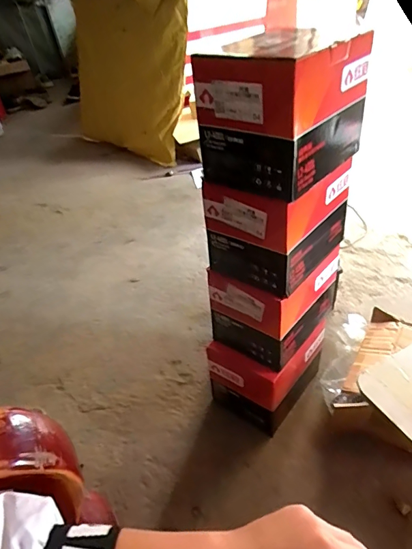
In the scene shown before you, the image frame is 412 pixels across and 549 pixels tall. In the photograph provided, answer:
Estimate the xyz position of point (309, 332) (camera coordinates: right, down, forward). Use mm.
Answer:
(240, 134, 973)

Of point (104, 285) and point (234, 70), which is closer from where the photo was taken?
point (234, 70)

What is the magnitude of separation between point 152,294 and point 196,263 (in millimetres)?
233

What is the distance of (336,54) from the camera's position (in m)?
0.583

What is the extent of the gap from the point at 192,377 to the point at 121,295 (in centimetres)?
41.9

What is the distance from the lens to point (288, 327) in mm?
849

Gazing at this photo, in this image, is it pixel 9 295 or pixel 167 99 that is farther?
pixel 167 99

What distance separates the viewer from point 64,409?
1131 millimetres

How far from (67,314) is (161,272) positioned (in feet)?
1.211

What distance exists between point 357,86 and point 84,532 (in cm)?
69.6

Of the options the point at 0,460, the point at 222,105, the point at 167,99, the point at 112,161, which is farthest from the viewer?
the point at 112,161

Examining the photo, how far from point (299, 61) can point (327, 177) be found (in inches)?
9.14

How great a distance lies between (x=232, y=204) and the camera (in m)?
0.731

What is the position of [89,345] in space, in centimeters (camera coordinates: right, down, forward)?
(-35.8, 21.8, 128.1)

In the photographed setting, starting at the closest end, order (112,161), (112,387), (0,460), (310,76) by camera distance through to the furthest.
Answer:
(0,460)
(310,76)
(112,387)
(112,161)

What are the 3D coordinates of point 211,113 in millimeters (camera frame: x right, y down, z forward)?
(9, -248, 645)

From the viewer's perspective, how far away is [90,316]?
136.9 cm

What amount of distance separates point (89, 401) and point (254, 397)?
46.2cm

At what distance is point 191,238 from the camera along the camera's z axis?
5.630 feet

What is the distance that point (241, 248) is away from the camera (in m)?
0.780

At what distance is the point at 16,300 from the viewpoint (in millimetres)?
1498

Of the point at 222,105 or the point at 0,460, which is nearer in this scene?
the point at 0,460

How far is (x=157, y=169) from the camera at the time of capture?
7.240 feet
